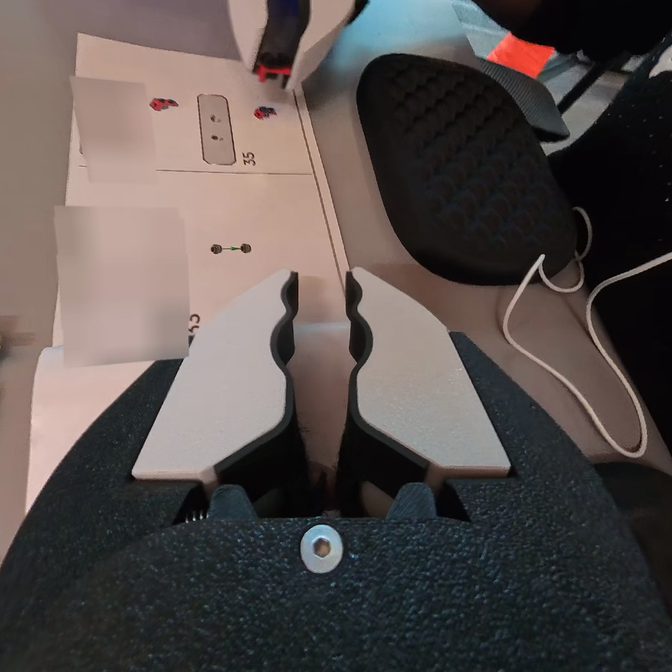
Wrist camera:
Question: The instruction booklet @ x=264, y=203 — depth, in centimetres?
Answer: The depth is 18.3 centimetres.

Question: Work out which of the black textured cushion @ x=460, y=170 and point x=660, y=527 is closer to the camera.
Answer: That's point x=660, y=527.

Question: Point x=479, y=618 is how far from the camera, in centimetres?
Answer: Estimated at 4.8 centimetres.

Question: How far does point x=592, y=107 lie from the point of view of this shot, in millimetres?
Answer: Estimated at 1718 millimetres.

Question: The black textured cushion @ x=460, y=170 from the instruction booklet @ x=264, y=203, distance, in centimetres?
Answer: That's roughly 12.0 centimetres.

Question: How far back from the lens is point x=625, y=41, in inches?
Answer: Somewhere near 11.1 inches.

